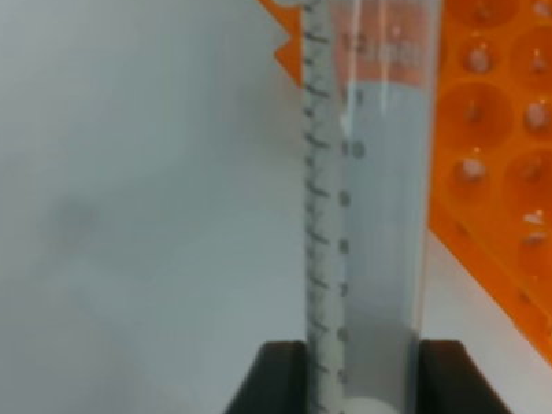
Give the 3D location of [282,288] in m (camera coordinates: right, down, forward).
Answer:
(0.003, 0.034, 0.342)

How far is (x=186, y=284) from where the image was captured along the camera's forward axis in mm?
347

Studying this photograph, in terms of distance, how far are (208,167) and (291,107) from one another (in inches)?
1.80

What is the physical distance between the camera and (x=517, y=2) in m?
0.32

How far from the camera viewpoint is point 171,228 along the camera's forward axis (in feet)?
1.17

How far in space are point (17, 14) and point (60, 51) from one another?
33mm

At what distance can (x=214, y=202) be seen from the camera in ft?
1.18

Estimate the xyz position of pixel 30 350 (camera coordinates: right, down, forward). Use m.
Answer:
(-0.099, 0.058, 0.344)

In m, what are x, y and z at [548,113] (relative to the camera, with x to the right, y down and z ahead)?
(0.100, -0.034, 0.297)

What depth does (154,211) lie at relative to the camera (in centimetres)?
36.1

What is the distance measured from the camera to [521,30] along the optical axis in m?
0.31

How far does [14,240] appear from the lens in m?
0.37

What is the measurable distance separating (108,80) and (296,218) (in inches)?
4.47

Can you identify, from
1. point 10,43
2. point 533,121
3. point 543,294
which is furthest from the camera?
point 10,43

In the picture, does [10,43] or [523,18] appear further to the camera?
[10,43]

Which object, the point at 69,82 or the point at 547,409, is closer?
the point at 547,409

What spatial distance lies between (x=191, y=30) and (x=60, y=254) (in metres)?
0.12

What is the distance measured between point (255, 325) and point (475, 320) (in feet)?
0.29

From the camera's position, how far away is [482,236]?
0.927 ft

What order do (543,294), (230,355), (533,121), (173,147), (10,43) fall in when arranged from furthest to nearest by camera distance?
(10,43), (173,147), (230,355), (533,121), (543,294)

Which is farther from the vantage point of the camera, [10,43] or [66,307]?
[10,43]

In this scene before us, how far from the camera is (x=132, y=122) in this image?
379 mm
